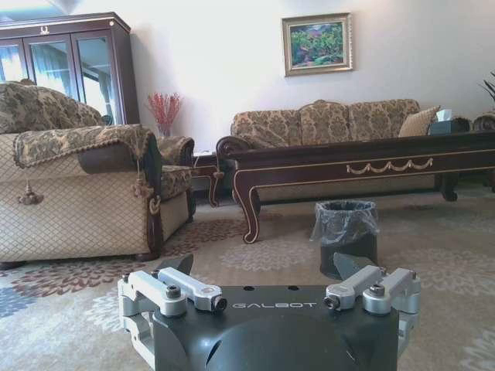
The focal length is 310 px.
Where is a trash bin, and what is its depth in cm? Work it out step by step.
Position in the image: (346, 227)
Opposite edges: (310, 239), (376, 239)
Span in the image = 376 − 310 = 66 px
True span ≈ 23.3 cm
Depth = focal length × true span ÷ span in the image = 310 × 23.3 ÷ 66 = 109.4 cm
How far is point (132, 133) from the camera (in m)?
1.337
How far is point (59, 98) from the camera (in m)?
1.848
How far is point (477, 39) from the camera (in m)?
3.445
